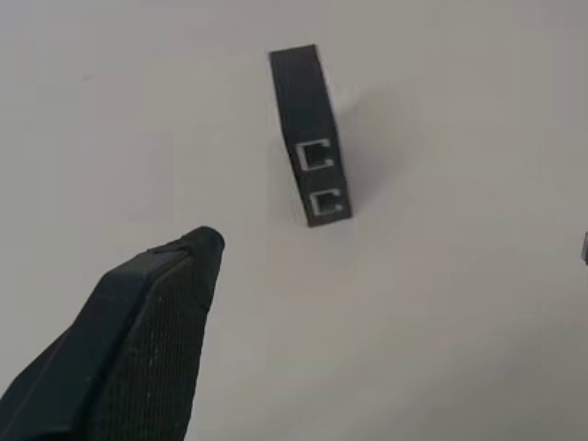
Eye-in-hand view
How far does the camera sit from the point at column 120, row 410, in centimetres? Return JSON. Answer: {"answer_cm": 6.6}
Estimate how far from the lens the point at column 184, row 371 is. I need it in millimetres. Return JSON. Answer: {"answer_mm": 86}
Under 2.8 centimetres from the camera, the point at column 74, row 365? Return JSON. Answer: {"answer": false}
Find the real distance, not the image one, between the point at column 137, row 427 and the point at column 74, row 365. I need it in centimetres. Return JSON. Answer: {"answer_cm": 1.1}
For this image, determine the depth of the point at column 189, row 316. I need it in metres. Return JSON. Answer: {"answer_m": 0.088}
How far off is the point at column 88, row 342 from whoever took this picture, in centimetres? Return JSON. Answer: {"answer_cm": 6.7}
